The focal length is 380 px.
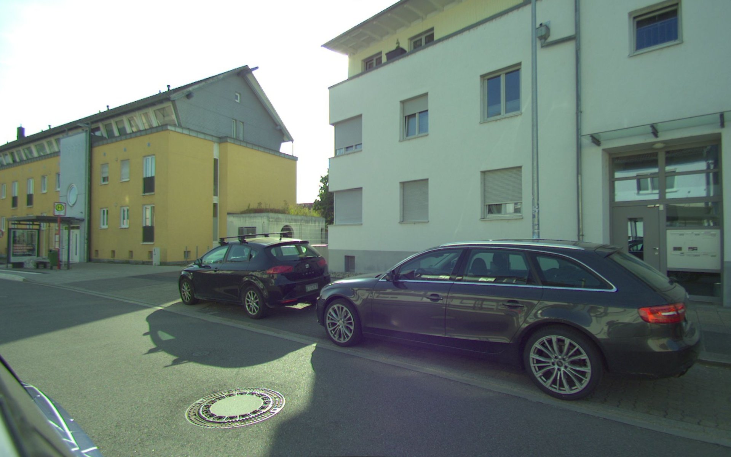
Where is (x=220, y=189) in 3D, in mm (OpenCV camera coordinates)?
(-8796, -2318, 23995)

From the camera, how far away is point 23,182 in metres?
30.8

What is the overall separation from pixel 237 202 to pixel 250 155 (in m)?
3.29

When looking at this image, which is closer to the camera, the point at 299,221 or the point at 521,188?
the point at 521,188

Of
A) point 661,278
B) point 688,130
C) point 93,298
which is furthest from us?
point 93,298

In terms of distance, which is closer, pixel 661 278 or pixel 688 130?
pixel 661 278

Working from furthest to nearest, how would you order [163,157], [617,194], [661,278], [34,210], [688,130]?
[34,210] > [163,157] > [617,194] > [688,130] > [661,278]

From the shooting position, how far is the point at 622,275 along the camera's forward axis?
11.2 ft

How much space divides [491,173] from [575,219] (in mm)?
2567

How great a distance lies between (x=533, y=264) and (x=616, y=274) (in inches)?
27.4

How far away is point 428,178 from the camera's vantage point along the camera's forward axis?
40.4 feet

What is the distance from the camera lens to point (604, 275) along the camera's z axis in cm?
356

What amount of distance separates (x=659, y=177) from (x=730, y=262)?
295 centimetres

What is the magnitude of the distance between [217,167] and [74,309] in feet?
55.8

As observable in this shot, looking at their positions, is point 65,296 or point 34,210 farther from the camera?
point 34,210

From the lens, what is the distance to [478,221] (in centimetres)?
1092

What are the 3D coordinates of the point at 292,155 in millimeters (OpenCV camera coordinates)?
(-5174, -5297, 29126)

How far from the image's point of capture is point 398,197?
42.7 feet

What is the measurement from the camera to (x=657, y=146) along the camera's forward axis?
8578mm

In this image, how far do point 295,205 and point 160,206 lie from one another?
1026 centimetres

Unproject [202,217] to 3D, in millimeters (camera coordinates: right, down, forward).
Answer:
(-9552, -594, 23026)

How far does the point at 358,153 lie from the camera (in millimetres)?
14412

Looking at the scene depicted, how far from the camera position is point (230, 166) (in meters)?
24.0
